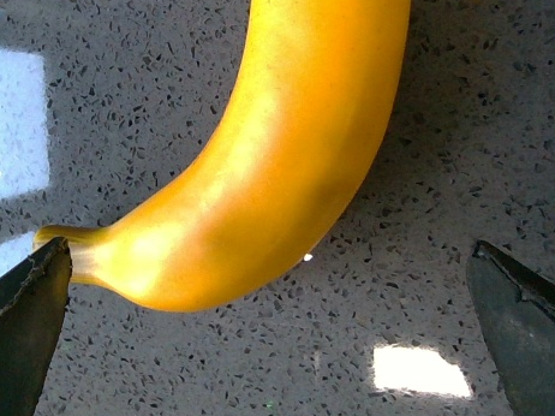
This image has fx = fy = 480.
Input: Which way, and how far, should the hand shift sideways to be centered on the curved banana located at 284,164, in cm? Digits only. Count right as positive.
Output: 0.4
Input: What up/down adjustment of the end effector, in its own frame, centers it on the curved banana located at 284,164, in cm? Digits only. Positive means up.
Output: 1.4
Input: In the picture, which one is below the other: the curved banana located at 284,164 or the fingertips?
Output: the fingertips
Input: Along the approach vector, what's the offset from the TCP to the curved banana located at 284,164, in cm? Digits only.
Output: 1.4
